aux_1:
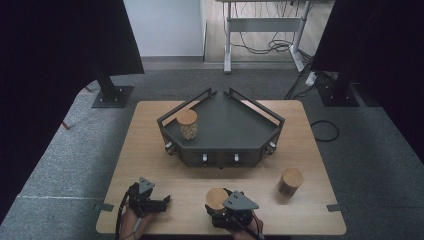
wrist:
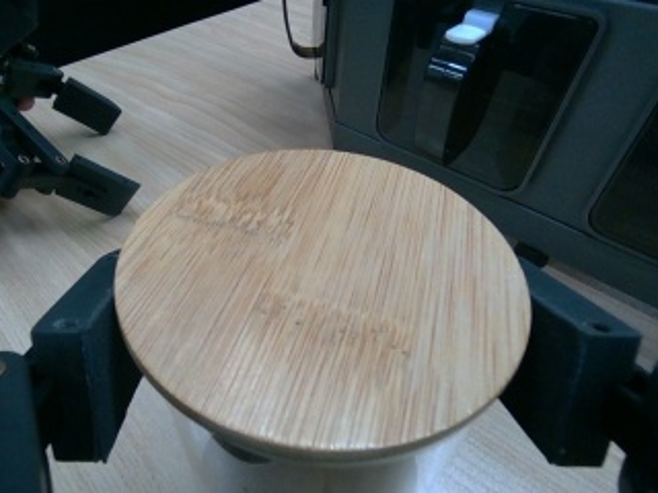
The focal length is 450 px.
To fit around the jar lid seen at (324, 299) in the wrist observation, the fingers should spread 2.5 inches.
